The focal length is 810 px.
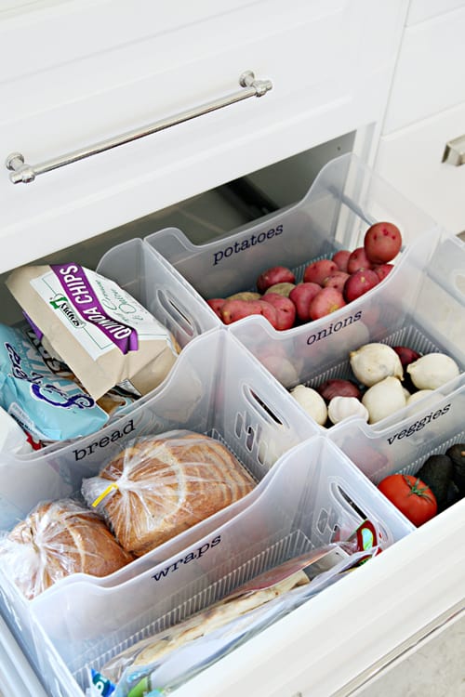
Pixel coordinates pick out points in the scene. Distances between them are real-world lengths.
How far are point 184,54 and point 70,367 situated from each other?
351 millimetres

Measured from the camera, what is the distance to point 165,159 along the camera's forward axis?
2.95 ft

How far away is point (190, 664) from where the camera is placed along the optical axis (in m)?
0.73

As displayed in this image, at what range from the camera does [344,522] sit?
2.93ft

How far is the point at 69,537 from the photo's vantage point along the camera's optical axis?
833mm

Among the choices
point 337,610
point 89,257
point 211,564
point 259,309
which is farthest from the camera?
point 89,257

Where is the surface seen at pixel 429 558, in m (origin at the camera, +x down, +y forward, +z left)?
(0.20, 0.77, -0.19)

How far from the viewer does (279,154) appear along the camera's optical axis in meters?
1.01

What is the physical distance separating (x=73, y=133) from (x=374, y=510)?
488mm

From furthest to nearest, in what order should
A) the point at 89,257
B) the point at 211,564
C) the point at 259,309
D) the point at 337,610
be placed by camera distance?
the point at 89,257 → the point at 259,309 → the point at 211,564 → the point at 337,610

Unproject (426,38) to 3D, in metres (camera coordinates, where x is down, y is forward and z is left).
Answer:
(-0.40, 1.04, -0.25)

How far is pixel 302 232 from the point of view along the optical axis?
3.91ft

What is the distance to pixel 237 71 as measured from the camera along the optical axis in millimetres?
890

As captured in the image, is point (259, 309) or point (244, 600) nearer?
point (244, 600)

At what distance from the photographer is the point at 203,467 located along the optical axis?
89cm

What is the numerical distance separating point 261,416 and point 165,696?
1.16 ft

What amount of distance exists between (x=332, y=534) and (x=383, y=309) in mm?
323

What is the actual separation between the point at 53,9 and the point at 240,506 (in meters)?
0.50

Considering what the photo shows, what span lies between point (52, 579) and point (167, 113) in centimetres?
49

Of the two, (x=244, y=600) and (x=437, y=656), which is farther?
(x=437, y=656)

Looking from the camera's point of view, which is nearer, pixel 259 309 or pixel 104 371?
pixel 104 371

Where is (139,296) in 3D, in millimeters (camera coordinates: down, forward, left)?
(-70, 1101, 125)

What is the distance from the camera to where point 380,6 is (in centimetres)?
96
